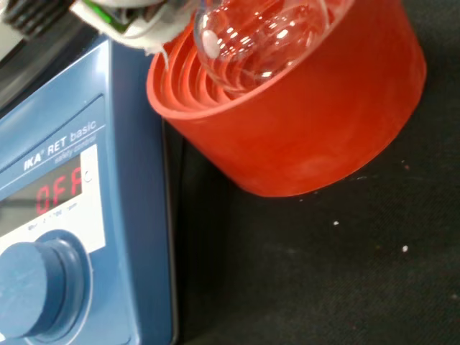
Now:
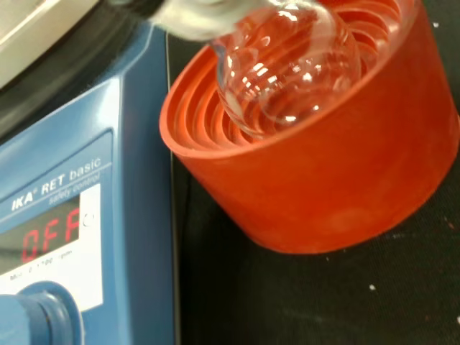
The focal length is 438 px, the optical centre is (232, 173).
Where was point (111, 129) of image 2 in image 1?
[102, 94]
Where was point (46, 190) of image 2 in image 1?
[51, 151]
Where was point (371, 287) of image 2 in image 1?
[335, 222]
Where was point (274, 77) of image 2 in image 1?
[248, 37]
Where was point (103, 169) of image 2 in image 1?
[98, 130]
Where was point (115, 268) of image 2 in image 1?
[113, 216]
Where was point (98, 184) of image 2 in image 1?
[95, 144]
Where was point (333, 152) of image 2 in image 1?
[295, 107]
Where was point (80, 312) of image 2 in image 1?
[88, 253]
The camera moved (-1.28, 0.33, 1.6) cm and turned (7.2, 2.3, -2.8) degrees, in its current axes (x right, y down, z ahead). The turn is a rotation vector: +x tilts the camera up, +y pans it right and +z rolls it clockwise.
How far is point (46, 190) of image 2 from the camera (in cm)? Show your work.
Match in image 1: (51, 151)
Lens distortion: small
With the camera's turn undone = (51, 151) rotated by (-7.2, -2.3, 2.8) degrees = (30, 197)
Parallax in x = 30 - 46 = -16 px
Pixels from centre = 30 - 232 = -202 px
Depth = (focal length * move right - pixels from centre * move ahead) / parallax = (438 * (-1.28) - (-202) * 1.6) / (-16) = (-560.64 - (-323.2)) / (-16) = -237.44 / (-16) = 14.8 cm
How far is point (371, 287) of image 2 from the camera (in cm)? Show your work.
Match in image 1: (335, 222)
Lens distortion: small
With the camera's turn undone = (335, 222) rotated by (-7.2, -2.3, 2.8) degrees = (315, 283)
Parallax in x = 315 - 371 = -56 px
Pixels from centre = 315 - 232 = 83 px
Depth = (focal length * move right - pixels from centre * move ahead) / parallax = (438 * (-1.28) - 83 * 1.6) / (-56) = (-560.64 - 132.8) / (-56) = -693.44 / (-56) = 12.4 cm
